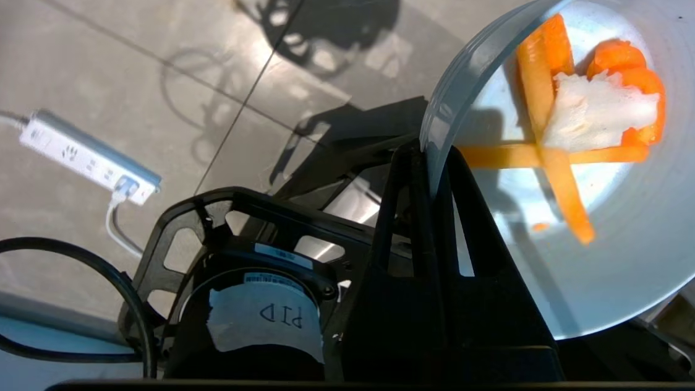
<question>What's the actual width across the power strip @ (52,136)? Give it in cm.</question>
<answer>6.7 cm</answer>
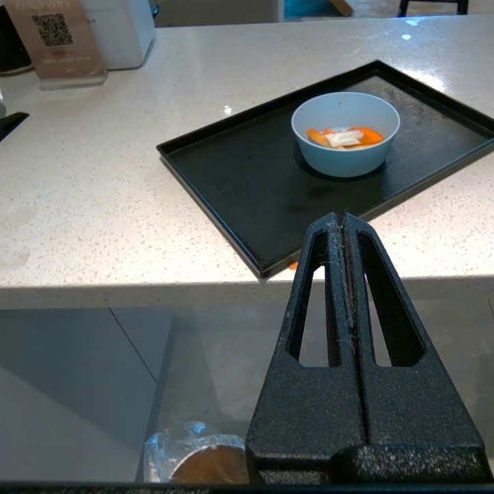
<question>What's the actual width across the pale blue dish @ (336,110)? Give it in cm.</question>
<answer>11.7 cm</answer>
